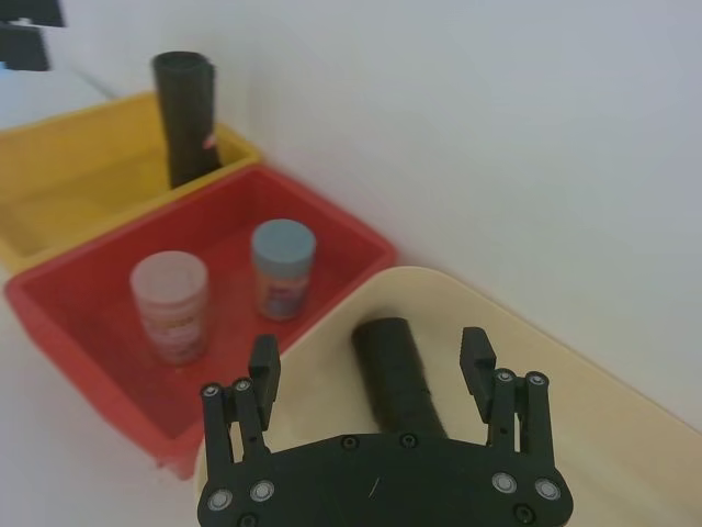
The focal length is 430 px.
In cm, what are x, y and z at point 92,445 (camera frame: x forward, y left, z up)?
(29.3, 17.9, -12.5)

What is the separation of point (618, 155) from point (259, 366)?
230 millimetres

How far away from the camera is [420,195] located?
1.174 feet

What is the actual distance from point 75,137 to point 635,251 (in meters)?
0.51

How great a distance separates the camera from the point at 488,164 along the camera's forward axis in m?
0.31

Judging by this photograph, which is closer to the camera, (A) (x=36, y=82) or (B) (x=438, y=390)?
(B) (x=438, y=390)

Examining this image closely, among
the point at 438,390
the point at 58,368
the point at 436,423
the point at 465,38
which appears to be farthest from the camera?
the point at 438,390

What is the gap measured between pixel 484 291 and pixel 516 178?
0.333ft

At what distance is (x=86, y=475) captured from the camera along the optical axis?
28.0 cm

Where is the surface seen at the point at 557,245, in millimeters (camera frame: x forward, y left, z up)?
(301, -144, 12)

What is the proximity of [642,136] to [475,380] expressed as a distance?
17.7cm

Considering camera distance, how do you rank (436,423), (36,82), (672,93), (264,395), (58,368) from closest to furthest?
(264,395) → (672,93) → (58,368) → (436,423) → (36,82)

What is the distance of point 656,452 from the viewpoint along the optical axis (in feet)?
1.02

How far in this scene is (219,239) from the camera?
1.405ft

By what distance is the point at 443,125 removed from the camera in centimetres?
31.4

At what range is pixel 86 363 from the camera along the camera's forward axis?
255 mm

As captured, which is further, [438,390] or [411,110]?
[438,390]

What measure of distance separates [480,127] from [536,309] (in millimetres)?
144

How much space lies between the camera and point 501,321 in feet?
1.11

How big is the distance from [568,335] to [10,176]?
1.693 ft

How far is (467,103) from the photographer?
0.966 ft

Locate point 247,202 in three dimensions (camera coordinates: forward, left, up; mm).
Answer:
(432, 106, 61)

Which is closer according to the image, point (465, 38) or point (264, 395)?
point (264, 395)
